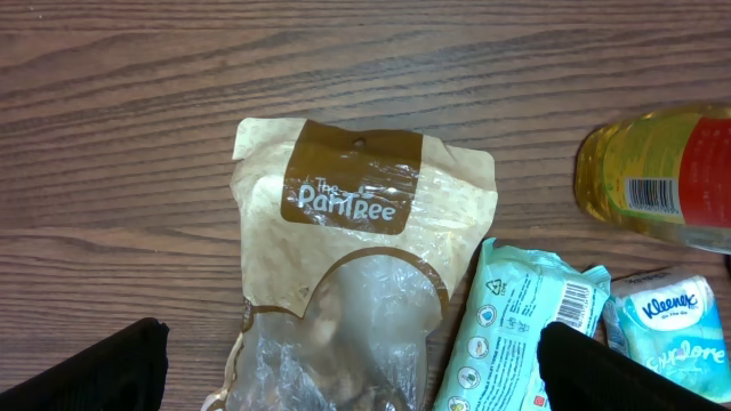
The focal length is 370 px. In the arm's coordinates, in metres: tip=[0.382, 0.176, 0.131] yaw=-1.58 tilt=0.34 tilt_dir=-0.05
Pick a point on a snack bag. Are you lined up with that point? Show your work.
Snack bag: at (355, 228)
Spot straight below the gripper: (360, 248)
Gap right in the picture ≈ -0.003 m
Gap up in the picture ≈ 0.012 m
Picture right, in the arm's axes = (cos(yaw), sin(yaw)) = (cos(-1.58), sin(-1.58)) = (-0.009, -1.000)
Picture up, in the arm's axes = (-sin(yaw), cos(yaw)) = (1.000, -0.009)
Move = gap right * picture right + gap up * picture up = -0.003 * (-0.009, -1.000) + 0.012 * (1.000, -0.009) = (0.012, 0.003) m
Target = tip + move = (0.382, 0.176) + (0.012, 0.003) = (0.394, 0.179) m
Length of the move = sqrt(0.012^2 + 0.003^2) = 0.012 m
Lined up (within 0.02 m)? 0.012 < 0.02, so yes
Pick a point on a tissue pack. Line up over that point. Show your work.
Tissue pack: at (669, 325)
Spot straight below the gripper: (360, 248)
Gap right in the picture ≈ 0.171 m
Gap up in the picture ≈ -0.041 m
Picture right, in the arm's axes = (cos(yaw), sin(yaw)) = (cos(-1.58), sin(-1.58)) = (-0.009, -1.000)
Picture up, in the arm's axes = (-sin(yaw), cos(yaw)) = (1.000, -0.009)
Move = gap right * picture right + gap up * picture up = 0.171 * (-0.009, -1.000) + (-0.041) * (1.000, -0.009) = (-0.043, -0.171) m
Target = tip + move = (0.382, 0.176) + (-0.043, -0.171) = (0.339, 0.005) m
Length of the move = sqrt((-0.043)^2 + (-0.171)^2) = 0.176 m
Lined up to begin with (within 0.02 m)? 0.176 >= 0.02, so no
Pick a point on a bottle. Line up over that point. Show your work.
Bottle: at (656, 177)
Spot straight below the gripper: (360, 248)
Gap right in the picture ≈ 0.131 m
Gap up in the picture ≈ 0.041 m
Picture right, in the arm's axes = (cos(yaw), sin(yaw)) = (cos(-1.58), sin(-1.58)) = (-0.009, -1.000)
Picture up, in the arm's axes = (-sin(yaw), cos(yaw)) = (1.000, -0.009)
Move = gap right * picture right + gap up * picture up = 0.131 * (-0.009, -1.000) + 0.041 * (1.000, -0.009) = (0.040, -0.131) m
Target = tip + move = (0.382, 0.176) + (0.040, -0.131) = (0.422, 0.045) m
Length of the move = sqrt(0.040^2 + (-0.131)^2) = 0.137 m
Lined up to begin with (within 0.02 m)? 0.137 >= 0.02, so no
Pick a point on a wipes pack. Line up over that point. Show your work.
Wipes pack: at (520, 331)
Spot straight below the gripper: (360, 248)
Gap right in the picture ≈ 0.091 m
Gap up in the picture ≈ -0.048 m
Picture right, in the arm's axes = (cos(yaw), sin(yaw)) = (cos(-1.58), sin(-1.58)) = (-0.009, -1.000)
Picture up, in the arm's axes = (-sin(yaw), cos(yaw)) = (1.000, -0.009)
Move = gap right * picture right + gap up * picture up = 0.091 * (-0.009, -1.000) + (-0.048) * (1.000, -0.009) = (-0.049, -0.091) m
Target = tip + move = (0.382, 0.176) + (-0.049, -0.091) = (0.333, 0.085) m
Length of the move = sqrt((-0.049)^2 + (-0.091)^2) = 0.103 m
Lined up to begin with (within 0.02 m)? 0.103 >= 0.02, so no
